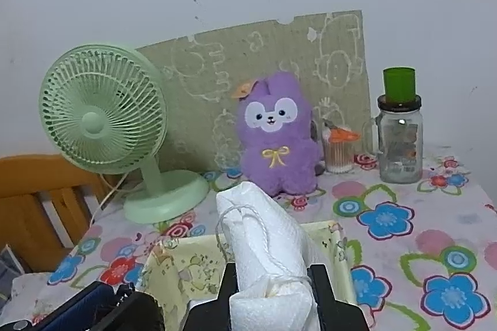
Input: Would a block dropped immediately to the image-right of the purple plush crowd the space between the purple plush and the green lid?
(A) no (B) yes
Output: (B) yes
Input: Were this image turned on its side clockwise, would the purple plush be shown below or above the green lid?
(A) below (B) above
Output: (B) above
Input: Reading the image line by line, starting at the top like a page of text, which of the green lid or the purple plush comes earlier?
(A) the purple plush (B) the green lid
Output: (B) the green lid
